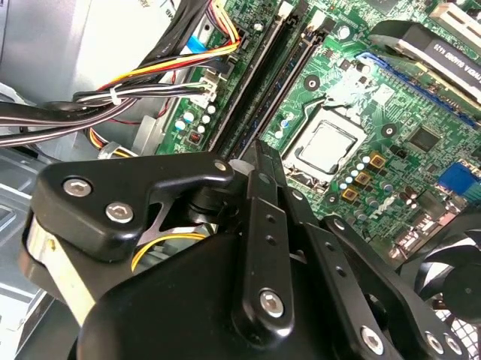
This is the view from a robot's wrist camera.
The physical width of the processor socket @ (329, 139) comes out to 4.7 centimetres.
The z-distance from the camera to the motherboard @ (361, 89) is 22.1 centimetres.
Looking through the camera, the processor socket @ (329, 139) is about 23.5 centimetres away.
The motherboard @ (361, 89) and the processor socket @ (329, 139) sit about 4.3 centimetres from each other.
